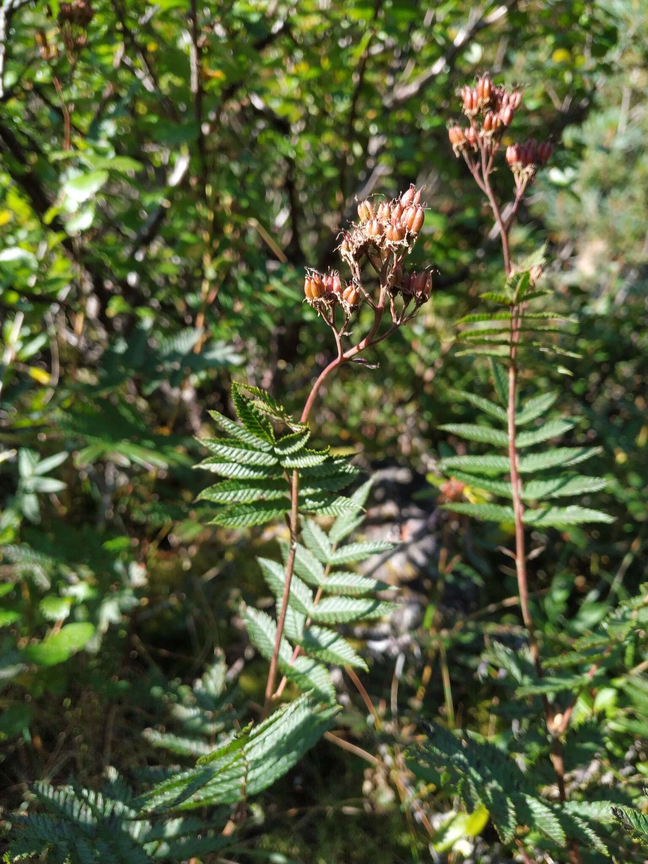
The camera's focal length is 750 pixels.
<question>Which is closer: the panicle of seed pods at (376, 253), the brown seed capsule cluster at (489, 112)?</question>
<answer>panicle of seed pods</answer>
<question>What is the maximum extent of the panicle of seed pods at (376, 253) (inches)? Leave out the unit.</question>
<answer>3.0</answer>
